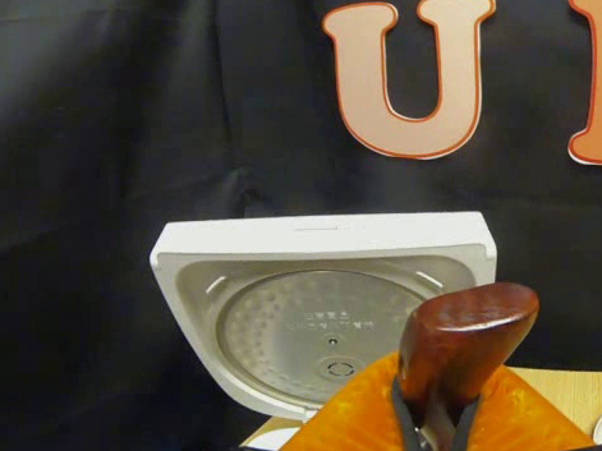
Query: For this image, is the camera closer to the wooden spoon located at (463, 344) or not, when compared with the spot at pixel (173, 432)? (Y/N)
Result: Y
